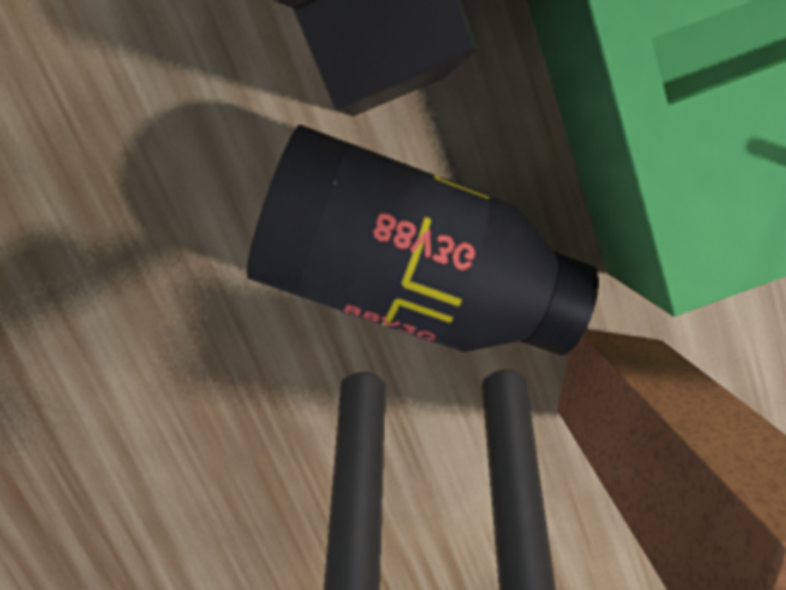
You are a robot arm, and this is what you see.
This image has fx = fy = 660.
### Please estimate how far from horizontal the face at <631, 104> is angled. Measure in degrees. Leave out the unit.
0

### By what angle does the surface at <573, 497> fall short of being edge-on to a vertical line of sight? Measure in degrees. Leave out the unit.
90

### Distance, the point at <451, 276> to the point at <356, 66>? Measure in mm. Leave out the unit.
65

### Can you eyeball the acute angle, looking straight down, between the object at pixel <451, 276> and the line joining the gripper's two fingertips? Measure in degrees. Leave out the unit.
21

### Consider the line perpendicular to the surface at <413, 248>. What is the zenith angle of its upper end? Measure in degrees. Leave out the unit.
11

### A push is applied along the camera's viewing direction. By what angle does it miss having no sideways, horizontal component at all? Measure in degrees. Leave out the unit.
14

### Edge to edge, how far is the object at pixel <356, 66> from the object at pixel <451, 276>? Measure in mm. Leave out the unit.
7

